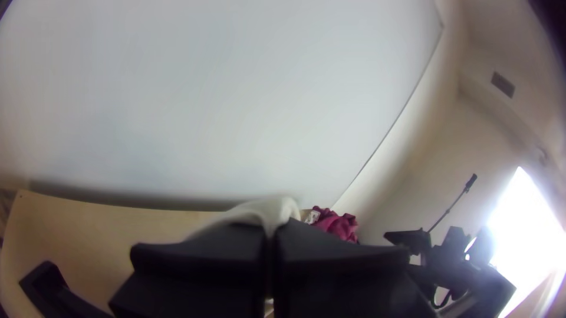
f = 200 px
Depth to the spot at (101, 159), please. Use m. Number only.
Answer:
0.437
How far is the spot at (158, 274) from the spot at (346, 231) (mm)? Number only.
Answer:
831
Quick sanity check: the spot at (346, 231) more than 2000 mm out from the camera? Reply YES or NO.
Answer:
NO
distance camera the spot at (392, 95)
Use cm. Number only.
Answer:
80.2
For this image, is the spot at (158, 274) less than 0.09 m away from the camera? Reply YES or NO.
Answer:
YES
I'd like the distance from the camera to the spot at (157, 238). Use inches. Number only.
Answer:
16.9
